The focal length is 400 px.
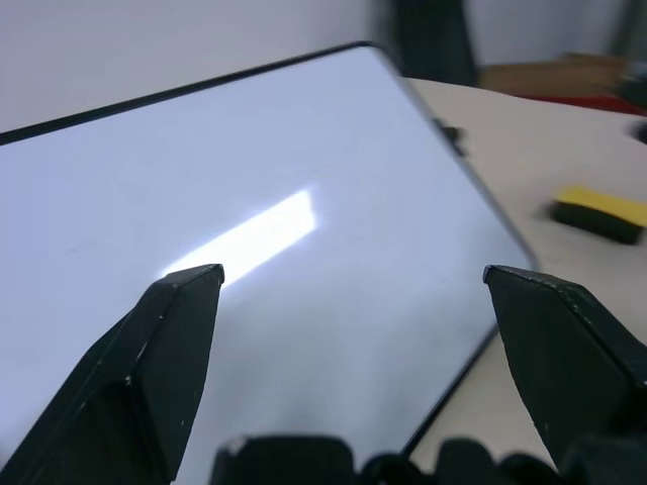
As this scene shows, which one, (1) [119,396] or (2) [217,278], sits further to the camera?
(2) [217,278]

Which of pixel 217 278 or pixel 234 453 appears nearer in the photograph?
pixel 234 453

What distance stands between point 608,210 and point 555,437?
0.35 m

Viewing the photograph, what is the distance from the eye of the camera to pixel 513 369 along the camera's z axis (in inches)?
3.66

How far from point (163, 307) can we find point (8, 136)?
132mm

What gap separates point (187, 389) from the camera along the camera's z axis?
77 mm

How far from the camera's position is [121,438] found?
0.06 metres

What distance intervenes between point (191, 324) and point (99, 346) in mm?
19

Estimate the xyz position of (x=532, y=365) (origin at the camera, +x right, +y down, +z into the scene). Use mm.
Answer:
(44, 26, 84)

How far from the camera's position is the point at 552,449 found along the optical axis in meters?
0.08

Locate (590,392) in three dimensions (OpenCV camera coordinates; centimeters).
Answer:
(4.5, 2.5, 6.6)

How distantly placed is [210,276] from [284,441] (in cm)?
5.0

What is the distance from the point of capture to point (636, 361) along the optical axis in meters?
0.06

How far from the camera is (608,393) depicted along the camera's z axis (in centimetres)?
6.3

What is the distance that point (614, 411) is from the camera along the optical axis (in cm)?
6.2

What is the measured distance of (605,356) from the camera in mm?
63

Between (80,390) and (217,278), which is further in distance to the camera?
(217,278)

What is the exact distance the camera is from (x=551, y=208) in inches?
15.39

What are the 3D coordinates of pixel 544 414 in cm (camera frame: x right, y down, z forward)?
(4.5, 3.4, 7.9)

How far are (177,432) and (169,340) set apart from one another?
0.059 feet
